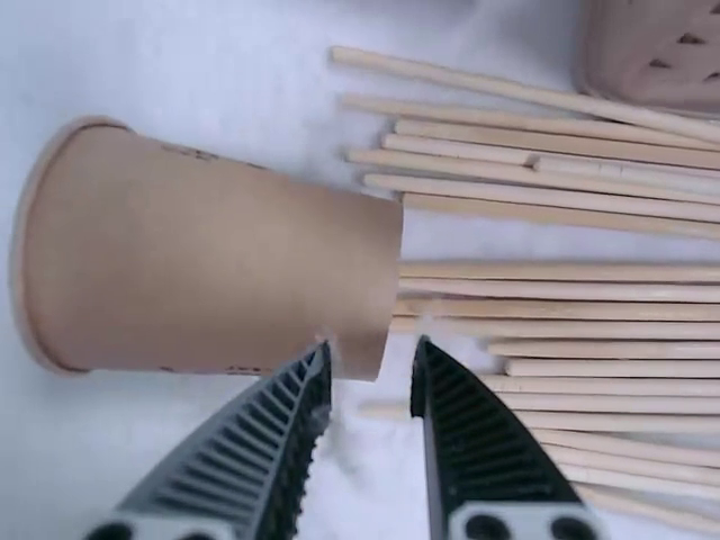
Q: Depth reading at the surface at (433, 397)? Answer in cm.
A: Around 10.9 cm.
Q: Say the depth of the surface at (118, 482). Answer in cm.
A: Around 19.1 cm.
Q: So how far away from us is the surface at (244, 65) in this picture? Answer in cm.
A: Around 18.5 cm.
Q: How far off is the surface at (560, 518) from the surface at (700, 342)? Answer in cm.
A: Around 12.6 cm.
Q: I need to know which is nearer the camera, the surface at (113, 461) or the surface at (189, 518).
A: The surface at (189, 518).
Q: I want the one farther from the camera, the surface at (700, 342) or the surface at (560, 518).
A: The surface at (700, 342).
